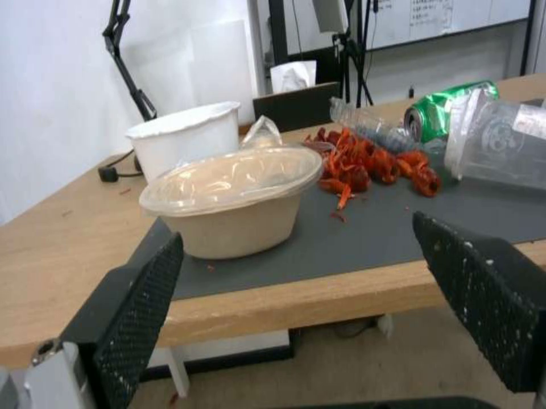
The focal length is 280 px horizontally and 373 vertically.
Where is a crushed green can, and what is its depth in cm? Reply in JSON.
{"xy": [441, 107], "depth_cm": 46.3}
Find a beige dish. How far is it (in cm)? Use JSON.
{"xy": [233, 199], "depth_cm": 25.3}
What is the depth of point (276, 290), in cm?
26.5
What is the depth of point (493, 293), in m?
0.07
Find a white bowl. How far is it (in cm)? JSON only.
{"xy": [185, 138], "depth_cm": 46.8}
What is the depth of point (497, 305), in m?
0.07
